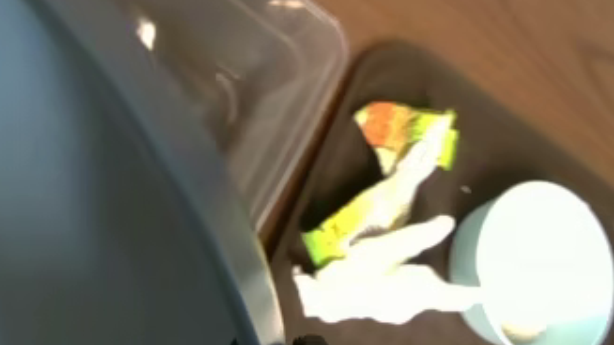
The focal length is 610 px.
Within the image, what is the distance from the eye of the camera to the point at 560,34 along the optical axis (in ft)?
1.73

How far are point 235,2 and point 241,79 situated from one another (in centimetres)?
6.7

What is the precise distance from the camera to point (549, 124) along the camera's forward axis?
19.74 inches

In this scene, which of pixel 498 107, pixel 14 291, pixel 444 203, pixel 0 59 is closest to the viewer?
pixel 0 59

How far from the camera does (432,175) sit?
0.44m

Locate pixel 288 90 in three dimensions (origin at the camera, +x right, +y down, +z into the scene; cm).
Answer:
(-1.0, -4.4, 32.6)

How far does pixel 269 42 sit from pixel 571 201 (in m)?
0.24

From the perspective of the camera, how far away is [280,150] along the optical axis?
0.938ft

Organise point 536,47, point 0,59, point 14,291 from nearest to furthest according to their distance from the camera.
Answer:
point 0,59 → point 14,291 → point 536,47

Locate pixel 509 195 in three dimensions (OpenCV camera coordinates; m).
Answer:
(0.132, 0.015, 0.406)

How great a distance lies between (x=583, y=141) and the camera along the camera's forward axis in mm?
516

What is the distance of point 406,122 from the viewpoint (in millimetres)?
388

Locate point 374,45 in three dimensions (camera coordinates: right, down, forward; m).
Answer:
(0.048, -0.091, 0.437)

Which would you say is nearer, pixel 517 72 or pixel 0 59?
pixel 0 59

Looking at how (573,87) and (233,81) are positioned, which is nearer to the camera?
(233,81)

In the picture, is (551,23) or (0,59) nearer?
(0,59)

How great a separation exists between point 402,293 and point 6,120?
29.2 cm

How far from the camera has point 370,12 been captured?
442mm

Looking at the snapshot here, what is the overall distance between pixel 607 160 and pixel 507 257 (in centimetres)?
16.0

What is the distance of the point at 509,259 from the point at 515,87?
143mm

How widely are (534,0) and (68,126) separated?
49.3 centimetres

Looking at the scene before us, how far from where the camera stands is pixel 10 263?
128mm

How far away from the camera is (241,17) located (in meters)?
0.33
